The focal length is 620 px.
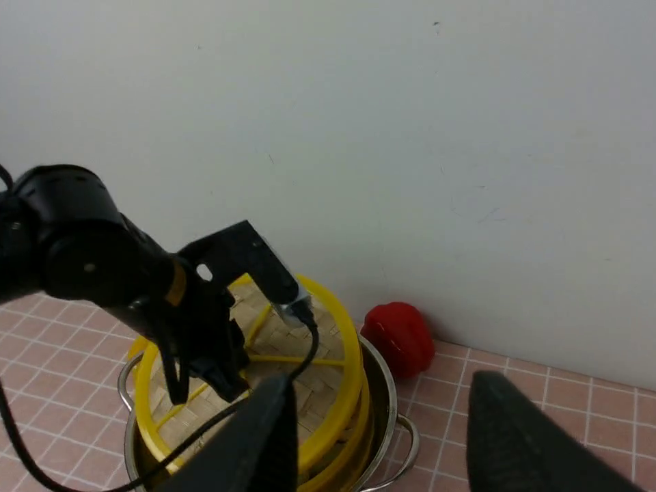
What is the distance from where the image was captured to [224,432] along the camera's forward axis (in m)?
0.091

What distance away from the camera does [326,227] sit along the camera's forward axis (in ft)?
2.468

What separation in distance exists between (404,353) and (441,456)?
0.122 meters

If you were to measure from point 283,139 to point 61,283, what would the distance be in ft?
1.235

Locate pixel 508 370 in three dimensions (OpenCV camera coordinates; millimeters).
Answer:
(216, 150, 732)

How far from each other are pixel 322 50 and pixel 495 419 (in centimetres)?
55.2

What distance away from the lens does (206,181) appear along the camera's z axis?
0.788 m

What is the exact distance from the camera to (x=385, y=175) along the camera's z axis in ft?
2.186

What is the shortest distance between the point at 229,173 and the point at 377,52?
26.2 cm

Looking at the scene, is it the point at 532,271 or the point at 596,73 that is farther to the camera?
the point at 532,271

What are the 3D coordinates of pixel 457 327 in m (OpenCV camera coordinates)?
(0.162, 0.102, 0.766)

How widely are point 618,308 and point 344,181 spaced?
1.066 feet

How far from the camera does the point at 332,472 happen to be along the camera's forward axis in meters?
0.576

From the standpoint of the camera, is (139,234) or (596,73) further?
(596,73)

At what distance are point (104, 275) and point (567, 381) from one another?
21.63 inches

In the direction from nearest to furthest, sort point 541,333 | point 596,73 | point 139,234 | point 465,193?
point 139,234, point 596,73, point 465,193, point 541,333

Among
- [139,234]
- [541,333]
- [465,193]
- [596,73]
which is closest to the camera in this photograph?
[139,234]

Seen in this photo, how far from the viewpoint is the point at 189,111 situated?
72.5cm

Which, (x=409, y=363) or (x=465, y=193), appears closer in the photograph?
(x=465, y=193)

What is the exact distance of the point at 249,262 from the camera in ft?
1.636

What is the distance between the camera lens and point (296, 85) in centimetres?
64.0

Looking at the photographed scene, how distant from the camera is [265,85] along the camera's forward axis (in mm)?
658

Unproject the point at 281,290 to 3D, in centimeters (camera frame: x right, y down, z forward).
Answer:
(-3.7, 3.6, 50.4)
